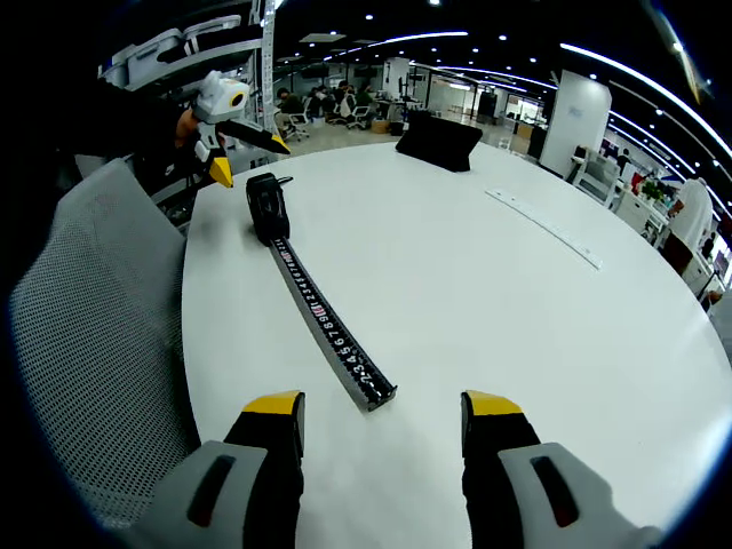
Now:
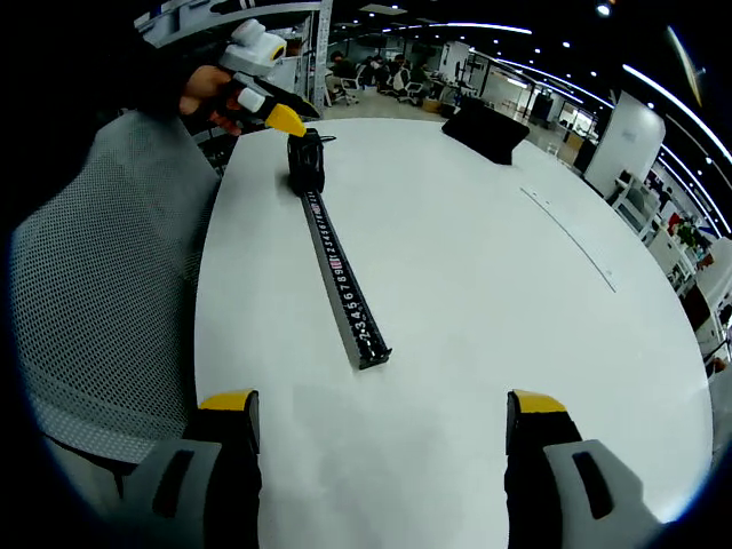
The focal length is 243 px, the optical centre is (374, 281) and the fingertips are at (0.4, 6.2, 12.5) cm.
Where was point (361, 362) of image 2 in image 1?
[369, 405]
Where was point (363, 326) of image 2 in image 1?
[361, 369]
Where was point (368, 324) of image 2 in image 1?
[367, 365]
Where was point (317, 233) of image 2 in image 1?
[293, 282]
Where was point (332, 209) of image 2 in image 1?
[302, 255]
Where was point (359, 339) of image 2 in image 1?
[361, 382]
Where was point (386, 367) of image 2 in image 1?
[393, 403]
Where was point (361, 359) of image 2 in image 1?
[369, 402]
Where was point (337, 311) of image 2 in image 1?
[332, 359]
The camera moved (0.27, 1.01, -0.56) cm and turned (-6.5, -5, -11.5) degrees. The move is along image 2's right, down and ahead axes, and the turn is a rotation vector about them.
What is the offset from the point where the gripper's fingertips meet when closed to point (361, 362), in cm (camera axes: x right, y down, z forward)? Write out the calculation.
Match in image 1: (369, 405)
Lens distortion: small
Without the rotation = (369, 405) rotated by (6.5, 5, 11.5) degrees = (369, 371)
Disparity in y = 371 - 362 = 9 px, too small to triangulate
Estimated depth ~ 17.4 cm
Right of the camera ~ -1.0 cm
Down from the camera ~ 6.1 cm
Offset = (right, down, depth) - fingertips = (-1.0, 6.1, 17.4) - (0.4, 6.2, 12.5) = (-1.4, -0.1, 4.9) cm
Between the fingers? no
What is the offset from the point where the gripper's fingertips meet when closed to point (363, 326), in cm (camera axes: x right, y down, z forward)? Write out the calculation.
Match in image 1: (361, 369)
Lens distortion: too large to triangulate
Estimated depth ~ 19.0 cm
Right of the camera = (x - centre x) * depth / focal length = (363 - 374) * 19.0 / 243 = -0.9 cm
Down from the camera = (y - centre y) * depth / focal length = (326 - 281) * 19.0 / 243 = 3.5 cm
Offset = (right, down, depth) - fingertips = (-0.9, 3.5, 19.0) - (0.4, 6.2, 12.5) = (-1.3, -2.7, 6.5) cm
Between the fingers? no
